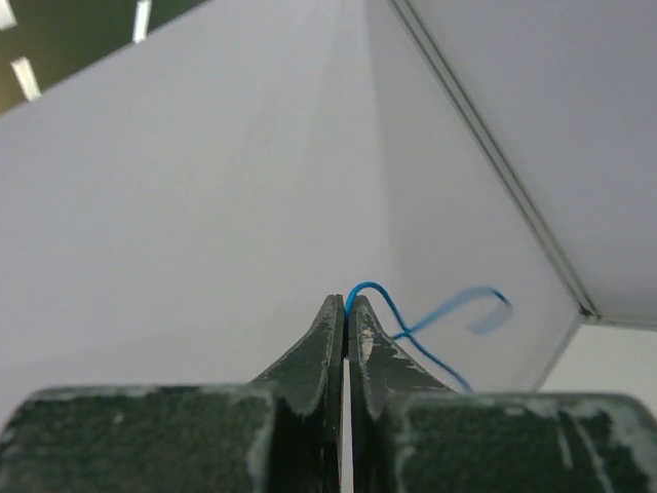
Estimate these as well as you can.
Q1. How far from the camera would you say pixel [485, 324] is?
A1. 34.4 inches or so.

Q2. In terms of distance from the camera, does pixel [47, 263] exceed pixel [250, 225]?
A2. no

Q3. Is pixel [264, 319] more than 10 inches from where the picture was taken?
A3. yes

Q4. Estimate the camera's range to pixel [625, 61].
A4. Estimated at 24.6 inches.

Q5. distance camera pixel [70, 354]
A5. That's 22.8 inches.

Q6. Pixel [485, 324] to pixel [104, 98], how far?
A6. Around 29.9 inches.

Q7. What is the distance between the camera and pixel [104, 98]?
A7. The depth is 24.1 inches.

